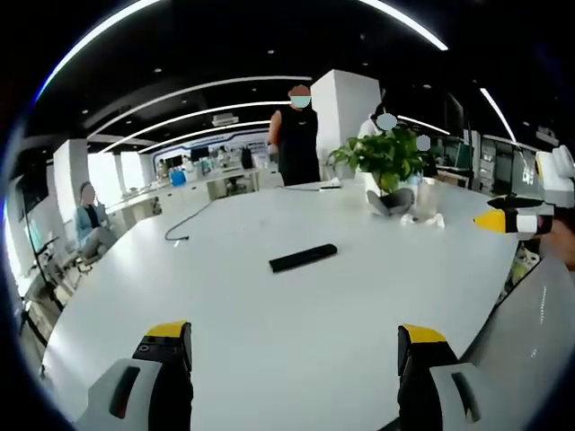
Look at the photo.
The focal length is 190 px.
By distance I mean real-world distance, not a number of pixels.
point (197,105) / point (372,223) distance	4837 millimetres.
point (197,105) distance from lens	3311 millimetres.
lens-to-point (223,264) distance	409 millimetres.
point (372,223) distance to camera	546 millimetres.
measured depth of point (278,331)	237 millimetres.
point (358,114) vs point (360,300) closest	Point (360,300).
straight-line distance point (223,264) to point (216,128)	5364 millimetres.
